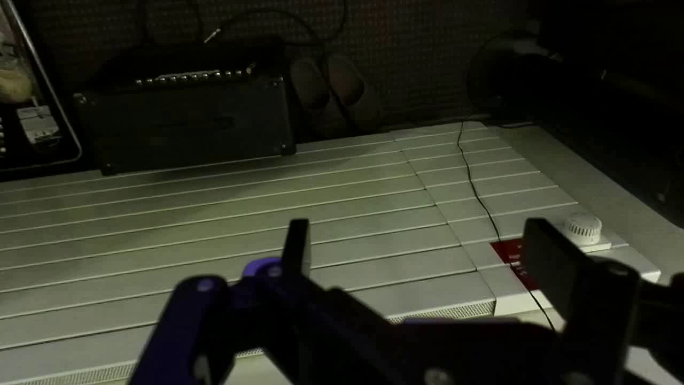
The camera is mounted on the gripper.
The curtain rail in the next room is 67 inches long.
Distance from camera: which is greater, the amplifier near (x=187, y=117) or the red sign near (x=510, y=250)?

the amplifier

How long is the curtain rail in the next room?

67 inches

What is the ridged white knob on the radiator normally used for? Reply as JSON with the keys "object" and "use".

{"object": "radiator knob", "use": "adjusting how much heat the radiator gives off"}

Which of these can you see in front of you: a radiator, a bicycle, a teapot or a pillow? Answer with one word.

Radiator

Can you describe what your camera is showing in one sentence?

A dim view past a dark gripper shows a white slatted radiator with a white knob and a red tag, with a black amplifier, a pair of shoes and some cables on the dark floor beyond it.

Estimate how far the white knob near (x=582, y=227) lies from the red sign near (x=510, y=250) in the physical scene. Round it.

roughly 0.14 metres

